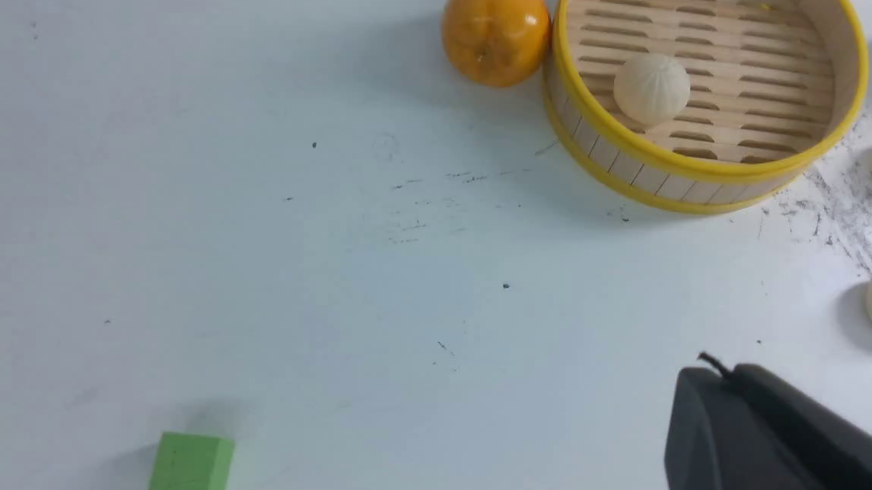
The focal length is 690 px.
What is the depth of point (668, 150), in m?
0.494
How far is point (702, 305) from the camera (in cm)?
48.2
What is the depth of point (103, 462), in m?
0.432
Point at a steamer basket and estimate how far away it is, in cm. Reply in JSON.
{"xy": [752, 22], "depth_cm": 53.7}
